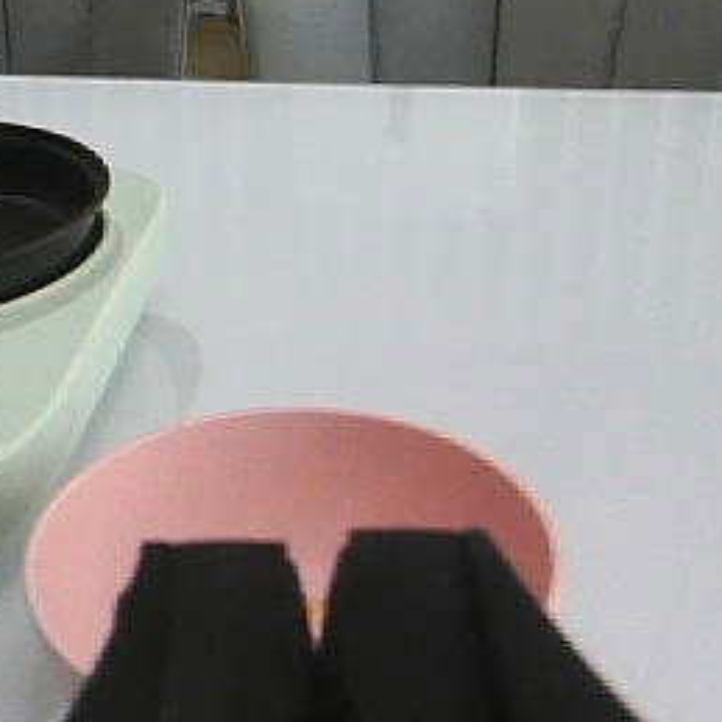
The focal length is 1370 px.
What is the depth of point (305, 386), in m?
0.53
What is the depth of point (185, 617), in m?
0.10
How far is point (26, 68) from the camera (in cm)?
184.5
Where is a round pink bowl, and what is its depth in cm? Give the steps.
Position in the image: (296, 478)
Edge pixels: (26, 563), (521, 486)
Size in the image = √((521 − 26)² + (563 − 486)²) = 501 px
Actual size ≈ 13.0 cm
Depth = focal length × actual size / size in the image = 1370 × 13.0 / 501 = 35.5 cm
